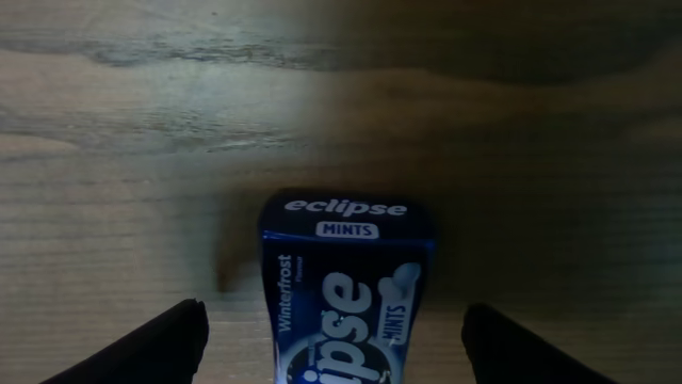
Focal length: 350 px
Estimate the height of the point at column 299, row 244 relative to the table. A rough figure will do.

Its height is 0.02 m.

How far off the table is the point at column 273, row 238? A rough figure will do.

It's 0.02 m up.

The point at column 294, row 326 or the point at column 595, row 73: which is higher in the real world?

The point at column 294, row 326 is higher.

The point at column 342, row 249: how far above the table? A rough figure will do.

It's 0.02 m up.

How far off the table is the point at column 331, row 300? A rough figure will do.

Its height is 0.02 m.

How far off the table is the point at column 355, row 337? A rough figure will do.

It's 0.02 m up.

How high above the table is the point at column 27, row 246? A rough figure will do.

It's 0.00 m up.

